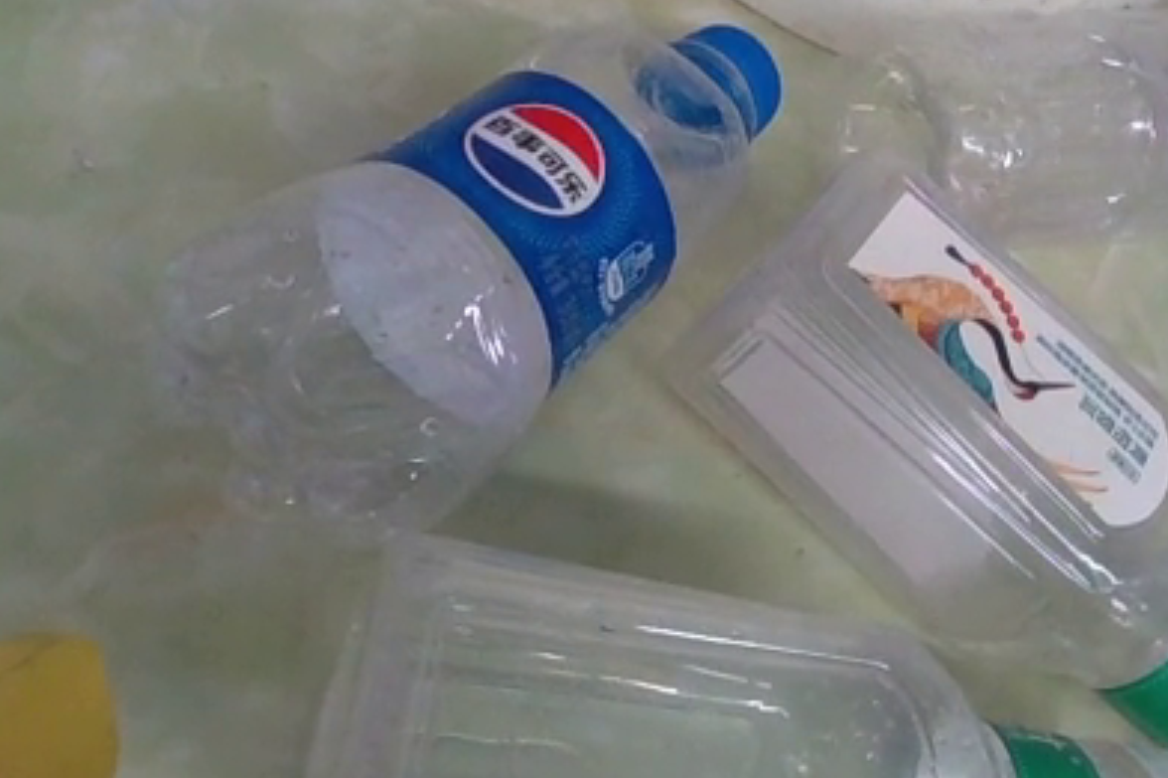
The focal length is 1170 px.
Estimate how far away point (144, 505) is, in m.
0.21
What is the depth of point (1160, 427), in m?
0.24
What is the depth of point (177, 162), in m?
0.25
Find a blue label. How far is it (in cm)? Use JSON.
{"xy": [534, 153], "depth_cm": 21.3}
